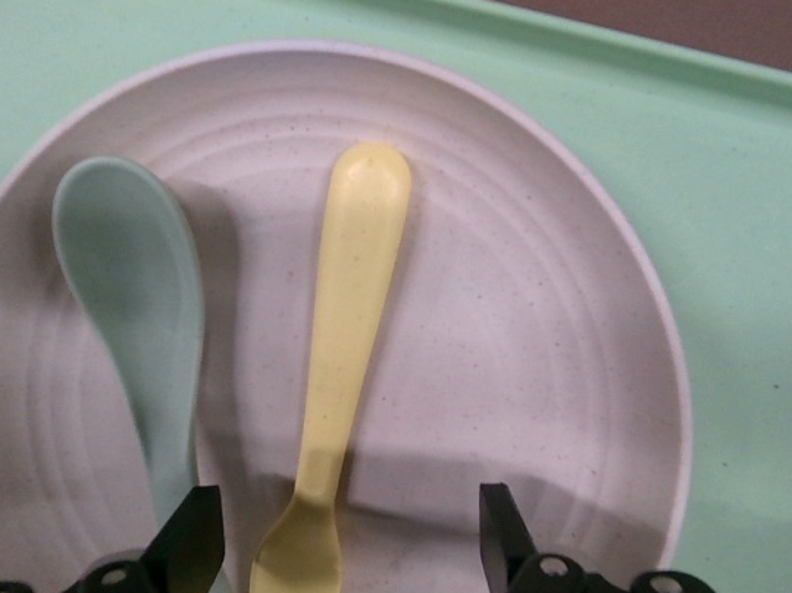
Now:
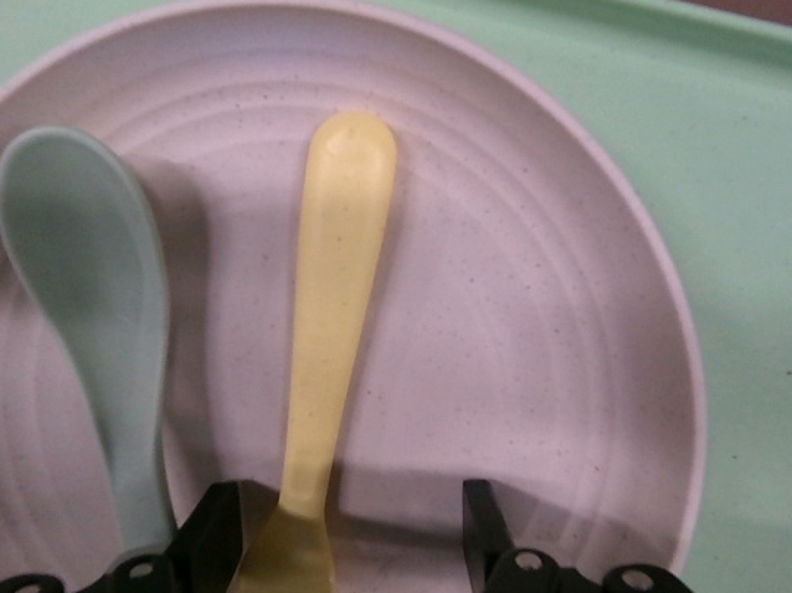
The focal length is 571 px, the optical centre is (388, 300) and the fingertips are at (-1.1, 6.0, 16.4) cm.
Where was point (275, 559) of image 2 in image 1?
[286, 550]
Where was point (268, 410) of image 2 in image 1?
[290, 412]
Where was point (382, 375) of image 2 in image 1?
[395, 382]
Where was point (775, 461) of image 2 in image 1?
[763, 469]
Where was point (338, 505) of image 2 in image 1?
[348, 498]
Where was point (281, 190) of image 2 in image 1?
[305, 212]
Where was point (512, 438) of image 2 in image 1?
[515, 443]
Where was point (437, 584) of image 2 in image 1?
[443, 574]
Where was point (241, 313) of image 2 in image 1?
[268, 323]
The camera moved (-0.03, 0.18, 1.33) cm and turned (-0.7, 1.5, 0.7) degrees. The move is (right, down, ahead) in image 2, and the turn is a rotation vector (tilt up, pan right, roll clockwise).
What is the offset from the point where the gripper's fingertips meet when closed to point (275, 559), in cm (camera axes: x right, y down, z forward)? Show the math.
Same point in image 1: (286, 550)
Lens distortion: small, but the point shifts too little to triangulate reliably
Depth ≈ 14.4 cm
Right of the camera = (x - centre x) · depth / focal length = (275 - 388) · 14.4 / 571 = -2.8 cm
Down from the camera = (y - centre y) · depth / focal length = (559 - 300) · 14.4 / 571 = 6.5 cm
Offset = (right, down, depth) - fingertips = (-2.8, 6.5, 14.4) - (-1.1, 6.0, 16.4) = (-1.7, 0.5, -2.0) cm
Would closing now pinch that exact spot? yes
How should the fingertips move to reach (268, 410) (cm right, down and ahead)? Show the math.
Same point in image 1: (290, 412)
Lens distortion: small
With the camera's turn undone = (290, 412) rotated by (0.7, -1.5, -0.7) degrees = (276, 407)
Disparity in x = 276 - 268 = 8 px, too small to triangulate
Depth ≈ 15.0 cm
Right of the camera = (x - centre x) · depth / focal length = (268 - 388) · 15.0 / 571 = -3.2 cm
Down from the camera = (y - centre y) · depth / focal length = (410 - 300) · 15.0 / 571 = 2.9 cm
Offset = (right, down, depth) - fingertips = (-3.2, 2.9, 15.0) - (-1.1, 6.0, 16.4) = (-2.1, -3.1, -1.4) cm
Would closing now pinch that exact spot? no
